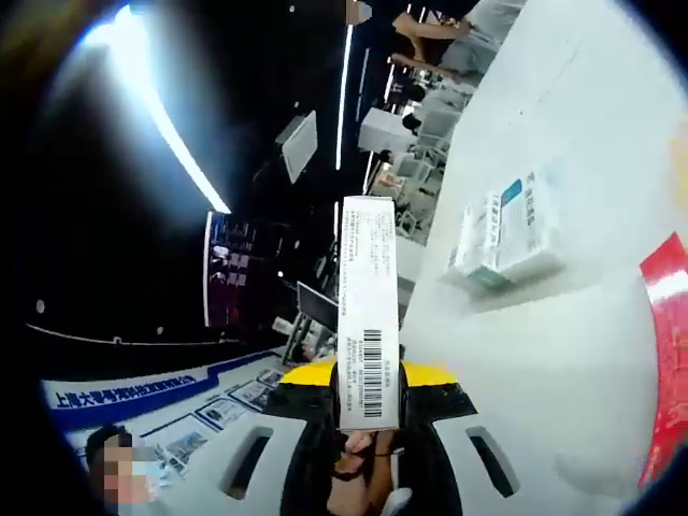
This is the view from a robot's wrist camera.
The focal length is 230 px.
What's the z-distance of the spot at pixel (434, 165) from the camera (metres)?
The spot at pixel (434, 165) sits about 3.018 metres away.
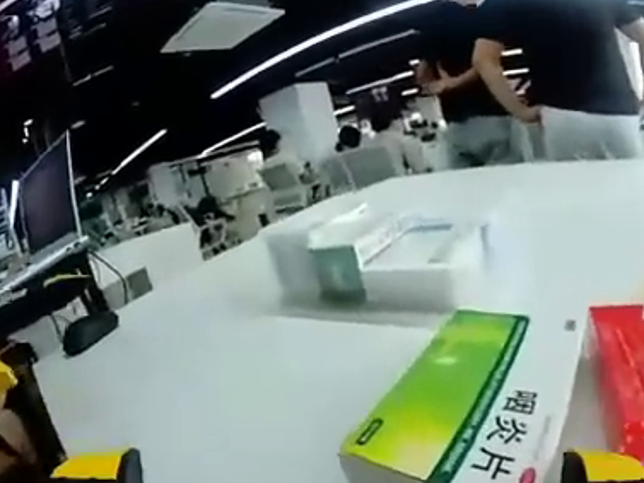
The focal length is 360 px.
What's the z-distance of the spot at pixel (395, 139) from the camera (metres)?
The spot at pixel (395, 139) sits about 2.544 metres away.
